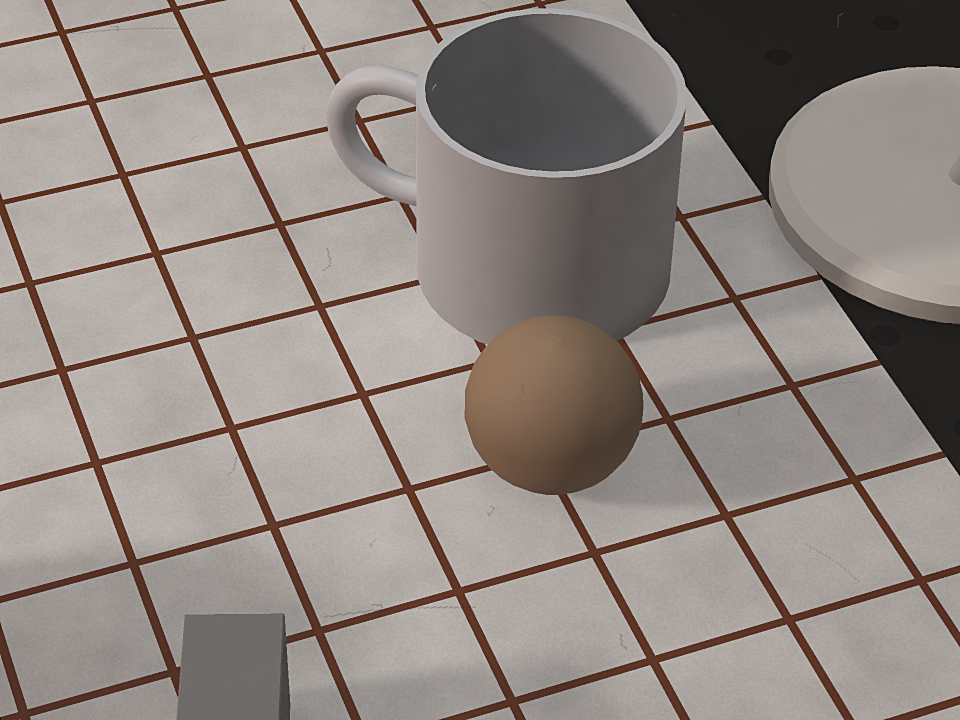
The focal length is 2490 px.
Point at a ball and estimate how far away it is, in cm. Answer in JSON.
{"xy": [553, 405], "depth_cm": 75.8}
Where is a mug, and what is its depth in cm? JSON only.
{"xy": [541, 120], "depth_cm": 88.3}
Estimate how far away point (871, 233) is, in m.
0.863
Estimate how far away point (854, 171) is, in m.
0.887
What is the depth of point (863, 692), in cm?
74.3
